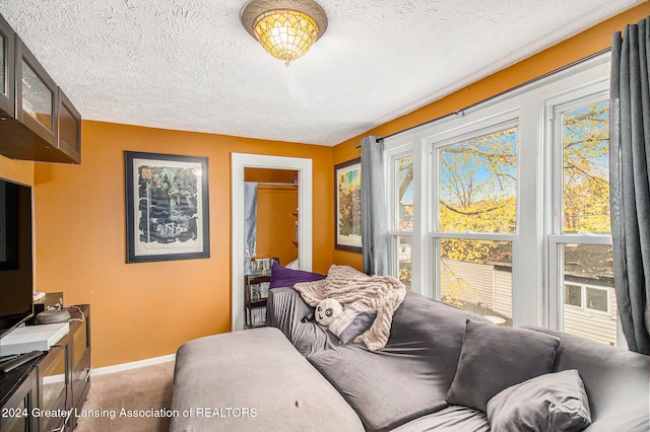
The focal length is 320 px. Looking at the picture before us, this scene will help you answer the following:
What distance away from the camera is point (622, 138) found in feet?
4.58

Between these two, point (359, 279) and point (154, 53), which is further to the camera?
point (359, 279)

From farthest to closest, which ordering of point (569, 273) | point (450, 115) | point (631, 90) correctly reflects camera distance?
1. point (450, 115)
2. point (569, 273)
3. point (631, 90)

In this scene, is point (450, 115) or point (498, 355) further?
point (450, 115)

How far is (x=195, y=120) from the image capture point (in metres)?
3.05

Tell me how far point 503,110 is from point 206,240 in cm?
295

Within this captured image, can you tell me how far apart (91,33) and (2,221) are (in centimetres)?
106

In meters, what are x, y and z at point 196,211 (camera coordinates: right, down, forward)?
(-1.36, -0.05, 3.40)

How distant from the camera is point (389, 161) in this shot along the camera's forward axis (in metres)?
3.26

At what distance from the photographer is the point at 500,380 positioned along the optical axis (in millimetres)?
1520

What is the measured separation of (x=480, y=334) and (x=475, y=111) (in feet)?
4.88

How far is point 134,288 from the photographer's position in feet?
10.4

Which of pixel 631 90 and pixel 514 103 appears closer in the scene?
pixel 631 90

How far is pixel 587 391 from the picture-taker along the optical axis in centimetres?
130

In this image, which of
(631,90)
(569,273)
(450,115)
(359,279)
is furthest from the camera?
(359,279)

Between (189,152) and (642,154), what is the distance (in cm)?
347

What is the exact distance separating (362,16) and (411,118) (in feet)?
4.86

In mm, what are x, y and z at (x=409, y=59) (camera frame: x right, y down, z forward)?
(515, -952, 1949)

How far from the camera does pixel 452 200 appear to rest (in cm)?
257

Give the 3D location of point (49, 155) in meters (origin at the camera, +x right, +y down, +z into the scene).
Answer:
(-2.01, -0.44, 2.34)

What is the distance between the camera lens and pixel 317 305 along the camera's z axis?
2.95m

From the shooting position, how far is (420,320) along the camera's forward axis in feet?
7.28

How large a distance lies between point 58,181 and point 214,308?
189 centimetres
